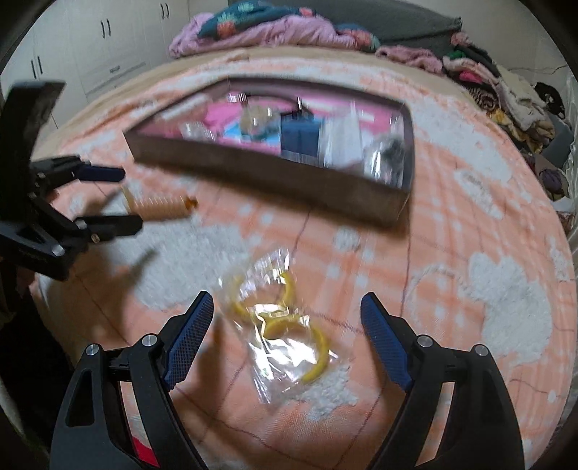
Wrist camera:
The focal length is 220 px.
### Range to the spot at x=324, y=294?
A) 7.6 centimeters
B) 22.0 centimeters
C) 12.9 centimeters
C)

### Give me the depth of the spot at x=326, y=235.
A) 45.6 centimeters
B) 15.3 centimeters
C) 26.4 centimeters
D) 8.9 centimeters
B)

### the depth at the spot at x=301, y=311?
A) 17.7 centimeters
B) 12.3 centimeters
B)

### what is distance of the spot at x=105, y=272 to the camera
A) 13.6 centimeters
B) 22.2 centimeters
A)

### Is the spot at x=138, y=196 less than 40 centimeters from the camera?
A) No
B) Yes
B)

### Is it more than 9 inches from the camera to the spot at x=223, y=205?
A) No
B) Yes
A)

